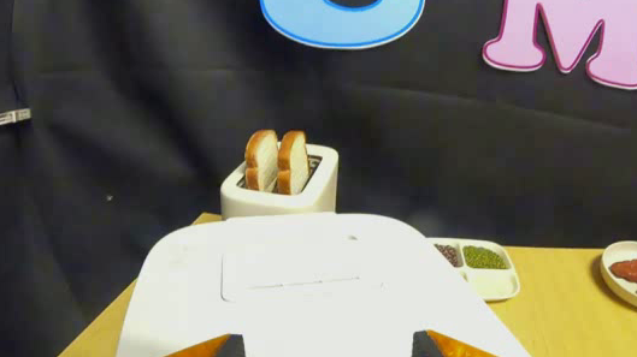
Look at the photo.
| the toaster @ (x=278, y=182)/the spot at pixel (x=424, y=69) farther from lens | The spot at pixel (x=424, y=69). |
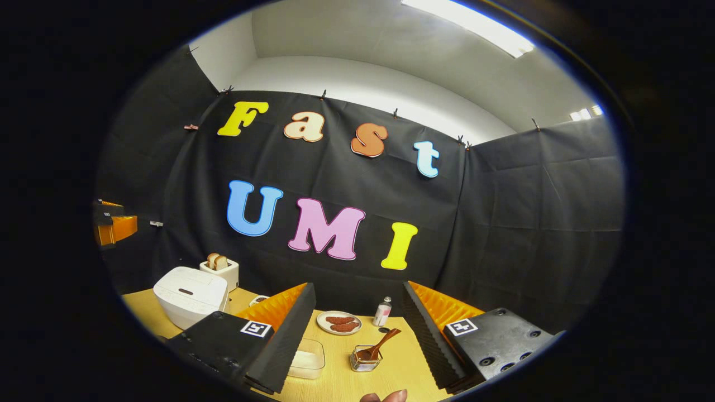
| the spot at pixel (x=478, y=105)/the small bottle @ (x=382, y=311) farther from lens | The spot at pixel (x=478, y=105). |
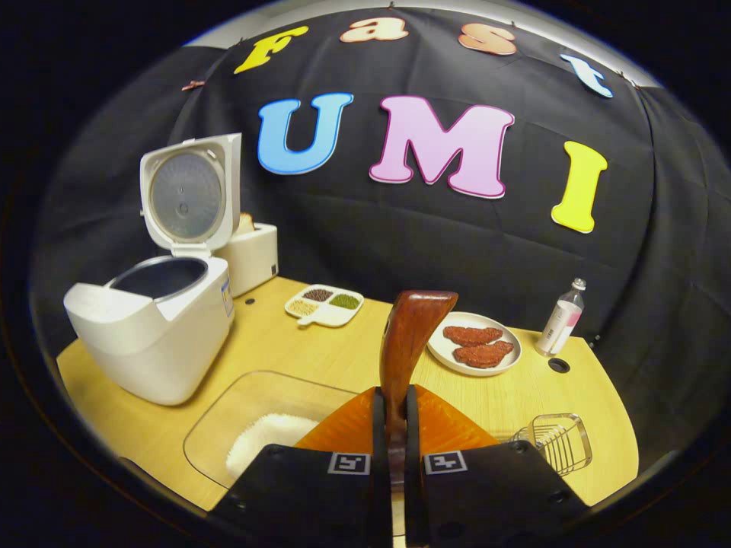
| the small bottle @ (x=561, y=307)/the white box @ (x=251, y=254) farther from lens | The white box. |
